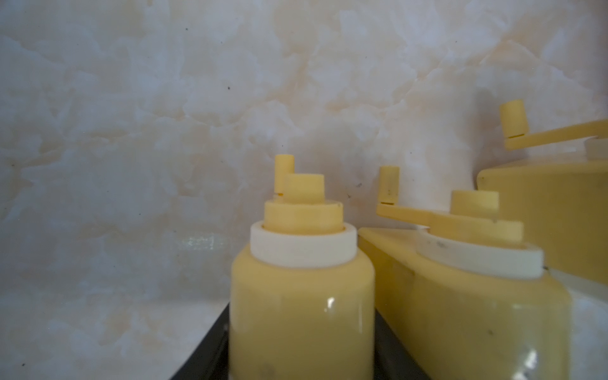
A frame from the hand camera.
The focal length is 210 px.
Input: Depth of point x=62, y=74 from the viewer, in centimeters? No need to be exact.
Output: 12 centimeters
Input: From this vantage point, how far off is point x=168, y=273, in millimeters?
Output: 129 millimeters
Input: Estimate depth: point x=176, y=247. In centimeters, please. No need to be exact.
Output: 13 centimeters
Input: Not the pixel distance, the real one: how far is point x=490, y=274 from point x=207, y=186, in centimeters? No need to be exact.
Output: 13 centimeters
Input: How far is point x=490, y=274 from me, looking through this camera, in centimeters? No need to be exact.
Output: 6 centimeters
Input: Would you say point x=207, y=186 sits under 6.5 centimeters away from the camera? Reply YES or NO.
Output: NO
